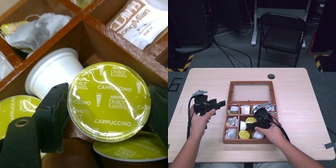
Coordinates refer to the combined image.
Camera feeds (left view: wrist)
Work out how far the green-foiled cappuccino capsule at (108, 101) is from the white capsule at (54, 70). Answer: It comes to 4.8 cm.
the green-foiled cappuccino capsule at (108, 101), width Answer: About 4.5 cm, judging by the image.
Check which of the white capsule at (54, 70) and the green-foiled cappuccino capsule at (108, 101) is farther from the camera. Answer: The white capsule is the farther one.
